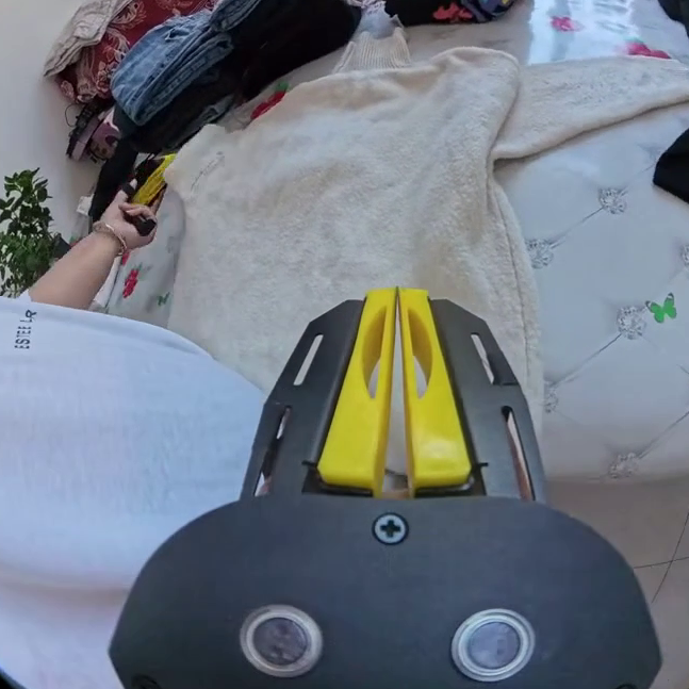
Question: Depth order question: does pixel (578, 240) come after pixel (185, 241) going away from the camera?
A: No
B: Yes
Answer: A: No

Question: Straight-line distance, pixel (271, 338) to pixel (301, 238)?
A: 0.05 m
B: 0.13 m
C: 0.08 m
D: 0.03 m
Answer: B: 0.13 m

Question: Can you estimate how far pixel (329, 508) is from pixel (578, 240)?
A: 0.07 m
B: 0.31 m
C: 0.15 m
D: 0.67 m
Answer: B: 0.31 m

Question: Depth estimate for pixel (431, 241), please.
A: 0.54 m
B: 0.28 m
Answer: B: 0.28 m

